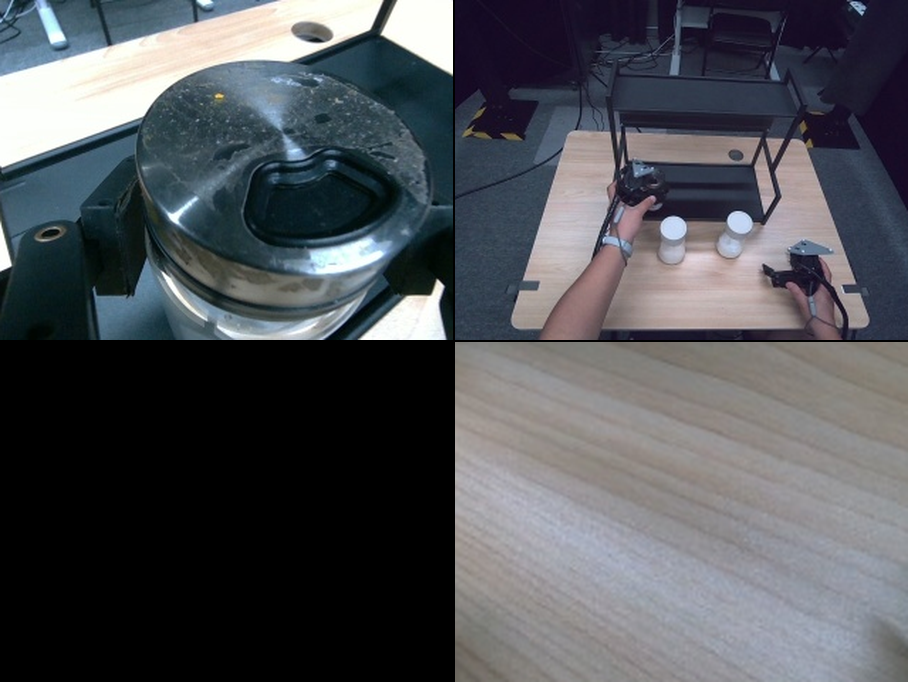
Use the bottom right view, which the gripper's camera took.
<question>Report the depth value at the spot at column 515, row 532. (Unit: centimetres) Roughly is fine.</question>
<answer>9 centimetres</answer>
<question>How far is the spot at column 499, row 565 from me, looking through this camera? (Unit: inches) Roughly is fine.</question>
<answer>3 inches</answer>
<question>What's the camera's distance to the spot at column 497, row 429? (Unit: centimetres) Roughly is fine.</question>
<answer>10 centimetres</answer>
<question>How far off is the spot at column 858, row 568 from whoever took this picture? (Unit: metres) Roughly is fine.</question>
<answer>0.09 metres</answer>
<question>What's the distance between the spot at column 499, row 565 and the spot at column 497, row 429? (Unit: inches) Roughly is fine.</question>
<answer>1 inch</answer>
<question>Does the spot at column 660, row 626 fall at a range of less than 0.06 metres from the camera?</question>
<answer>Nope</answer>
